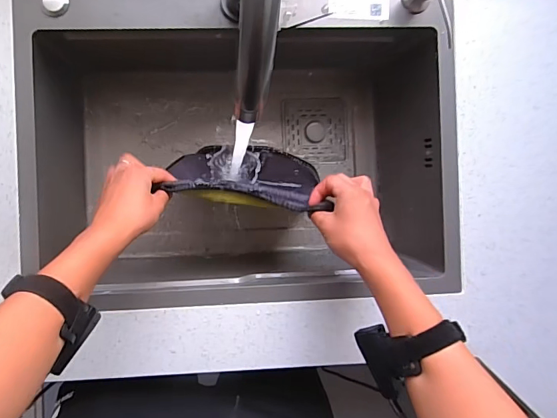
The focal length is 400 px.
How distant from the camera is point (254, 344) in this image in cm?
56.7

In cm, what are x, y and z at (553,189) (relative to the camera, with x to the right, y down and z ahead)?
(41.2, -3.3, 65.9)

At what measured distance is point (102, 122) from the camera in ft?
2.27

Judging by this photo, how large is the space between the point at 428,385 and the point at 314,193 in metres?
0.25

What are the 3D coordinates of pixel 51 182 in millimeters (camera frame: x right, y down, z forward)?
(-324, -38, 546)

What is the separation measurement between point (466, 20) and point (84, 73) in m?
0.61

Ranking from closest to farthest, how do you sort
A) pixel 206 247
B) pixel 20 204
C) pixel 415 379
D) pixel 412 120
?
pixel 415 379, pixel 20 204, pixel 412 120, pixel 206 247

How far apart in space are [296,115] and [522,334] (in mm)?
491

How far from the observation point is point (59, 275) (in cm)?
36.0

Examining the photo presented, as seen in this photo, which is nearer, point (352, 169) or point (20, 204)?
point (20, 204)

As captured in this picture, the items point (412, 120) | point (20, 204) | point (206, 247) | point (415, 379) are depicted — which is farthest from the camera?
point (206, 247)

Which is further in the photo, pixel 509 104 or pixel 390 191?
pixel 390 191

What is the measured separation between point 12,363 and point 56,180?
13.25 inches

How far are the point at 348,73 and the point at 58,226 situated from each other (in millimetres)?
581

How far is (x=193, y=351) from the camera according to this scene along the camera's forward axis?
0.55 metres

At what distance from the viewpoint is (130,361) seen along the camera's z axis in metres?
0.54

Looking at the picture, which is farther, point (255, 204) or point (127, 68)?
point (127, 68)

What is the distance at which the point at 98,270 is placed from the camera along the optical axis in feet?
1.30

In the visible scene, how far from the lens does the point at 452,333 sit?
42.1 cm

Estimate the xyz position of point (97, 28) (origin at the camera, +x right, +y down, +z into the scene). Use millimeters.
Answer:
(-242, -242, 501)

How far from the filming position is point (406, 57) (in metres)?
0.67

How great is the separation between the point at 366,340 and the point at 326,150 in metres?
0.41

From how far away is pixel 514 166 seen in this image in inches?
24.13
